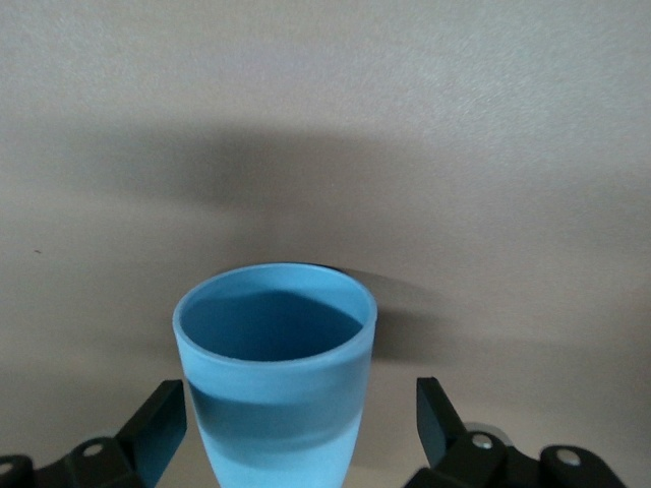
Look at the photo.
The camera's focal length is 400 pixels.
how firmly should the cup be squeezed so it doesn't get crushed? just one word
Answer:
gently
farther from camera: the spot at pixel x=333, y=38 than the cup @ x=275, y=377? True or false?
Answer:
True.
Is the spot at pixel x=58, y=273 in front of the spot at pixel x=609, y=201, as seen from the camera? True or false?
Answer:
False.
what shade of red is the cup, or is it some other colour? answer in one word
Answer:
blue
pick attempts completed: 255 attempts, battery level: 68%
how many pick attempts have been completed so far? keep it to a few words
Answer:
255 attempts
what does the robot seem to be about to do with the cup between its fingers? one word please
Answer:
grasping
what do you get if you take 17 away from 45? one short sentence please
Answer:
45 minus 17 is 28.
